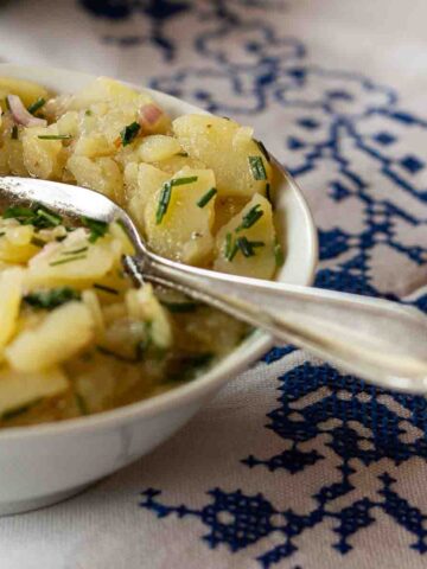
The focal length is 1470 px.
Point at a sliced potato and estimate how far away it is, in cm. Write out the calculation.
Position in the image: (225, 153)
Opposite edges: (180, 116), (265, 187)
Size in the image = √((265 - 180)² + (187 - 116)²) = 111 px
True size ≈ 3.8 cm
Depth = focal length × true size / size in the image = 1470 × 3.8 / 111 = 50.3 cm
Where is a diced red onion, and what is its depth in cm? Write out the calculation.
Position in the image: (24, 113)
Opposite edges: (7, 98), (45, 126)
Size in the image = √((45 - 7)² + (126 - 98)²) = 47 px
True size ≈ 1.7 cm
Depth = focal length × true size / size in the image = 1470 × 1.7 / 47 = 53.2 cm
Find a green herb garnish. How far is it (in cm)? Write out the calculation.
Position in the image: (51, 298)
Opposite edges: (24, 301), (80, 294)
Size in the image = √((80 - 24)² + (301 - 294)²) = 56 px
True size ≈ 1.7 cm
Depth = focal length × true size / size in the image = 1470 × 1.7 / 56 = 44.6 cm
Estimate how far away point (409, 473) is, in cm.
48.3
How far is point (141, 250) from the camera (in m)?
0.468
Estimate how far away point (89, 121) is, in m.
0.520
